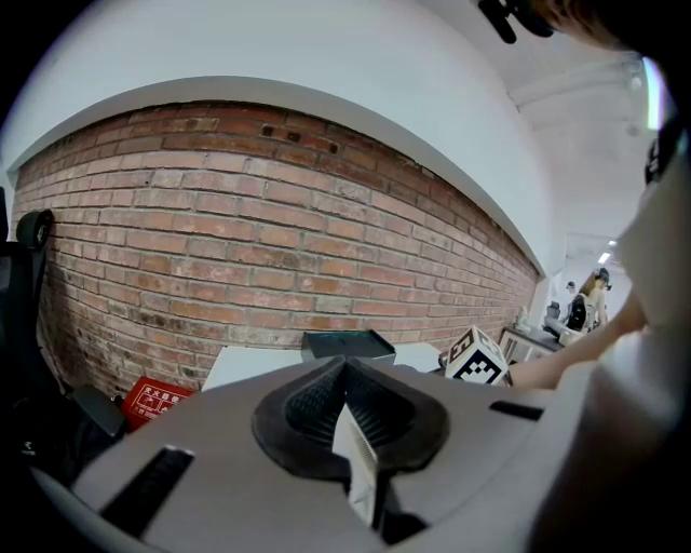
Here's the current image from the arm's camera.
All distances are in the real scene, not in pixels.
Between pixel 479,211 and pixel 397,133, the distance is 66.3 cm.
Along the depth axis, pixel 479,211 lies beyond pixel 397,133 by 33.7 cm.
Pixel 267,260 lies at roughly 41.3 cm from the camera.
